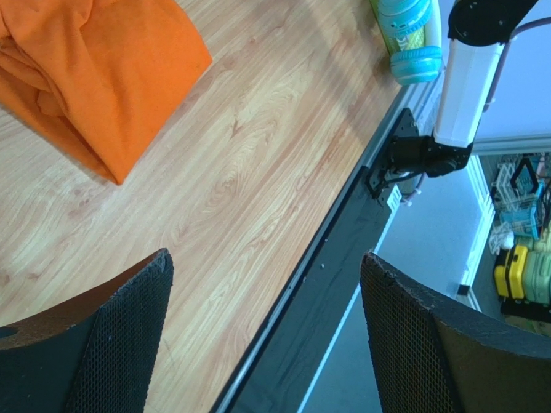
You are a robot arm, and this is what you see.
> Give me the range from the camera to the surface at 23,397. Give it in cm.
about 5.9 cm
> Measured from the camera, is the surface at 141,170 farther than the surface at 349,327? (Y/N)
N
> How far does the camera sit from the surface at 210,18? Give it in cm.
about 44.1 cm
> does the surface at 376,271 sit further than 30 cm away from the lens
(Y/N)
N
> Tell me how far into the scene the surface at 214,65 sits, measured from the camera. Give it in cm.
about 44.7 cm
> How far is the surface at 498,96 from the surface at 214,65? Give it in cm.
about 70.7 cm
